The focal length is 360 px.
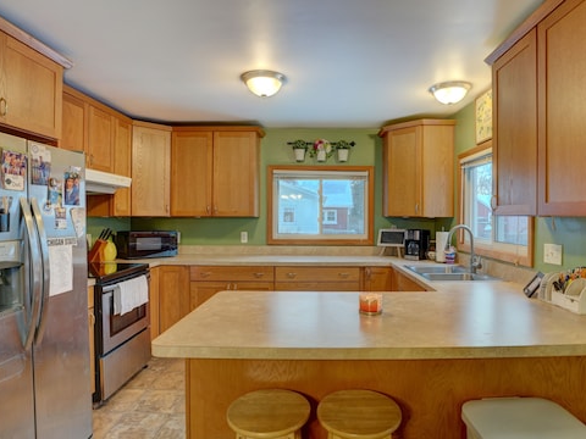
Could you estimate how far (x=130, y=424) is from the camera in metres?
2.33

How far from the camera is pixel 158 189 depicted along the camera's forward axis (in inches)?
144

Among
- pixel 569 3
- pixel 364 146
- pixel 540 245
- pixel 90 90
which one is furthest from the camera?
pixel 364 146

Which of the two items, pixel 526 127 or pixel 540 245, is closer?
pixel 526 127

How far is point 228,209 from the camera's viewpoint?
3.73 meters

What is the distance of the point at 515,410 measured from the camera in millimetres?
1170

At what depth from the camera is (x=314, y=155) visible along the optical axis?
3.92 meters

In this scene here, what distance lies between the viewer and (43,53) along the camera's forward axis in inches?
83.4

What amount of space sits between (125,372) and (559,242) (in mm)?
3068

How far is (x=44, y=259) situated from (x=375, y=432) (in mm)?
1608

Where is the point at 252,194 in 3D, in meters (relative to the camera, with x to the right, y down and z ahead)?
(-0.41, -0.26, 3.70)

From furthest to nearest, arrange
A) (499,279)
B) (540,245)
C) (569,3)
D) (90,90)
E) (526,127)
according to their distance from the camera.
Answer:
(90,90)
(499,279)
(540,245)
(526,127)
(569,3)

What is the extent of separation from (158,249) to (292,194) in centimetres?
151

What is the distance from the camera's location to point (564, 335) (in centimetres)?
118

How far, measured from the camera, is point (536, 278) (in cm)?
179

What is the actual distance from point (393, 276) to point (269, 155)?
1866 mm

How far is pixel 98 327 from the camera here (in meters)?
2.55

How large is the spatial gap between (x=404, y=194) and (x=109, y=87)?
2.67m

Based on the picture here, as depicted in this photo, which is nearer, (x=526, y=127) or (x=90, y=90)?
(x=526, y=127)

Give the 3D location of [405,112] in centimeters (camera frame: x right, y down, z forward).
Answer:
(106, -99, 324)

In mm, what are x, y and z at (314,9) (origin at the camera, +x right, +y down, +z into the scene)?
(106, -993, 1675)

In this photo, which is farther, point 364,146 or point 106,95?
point 364,146

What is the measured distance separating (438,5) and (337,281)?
93.0 inches
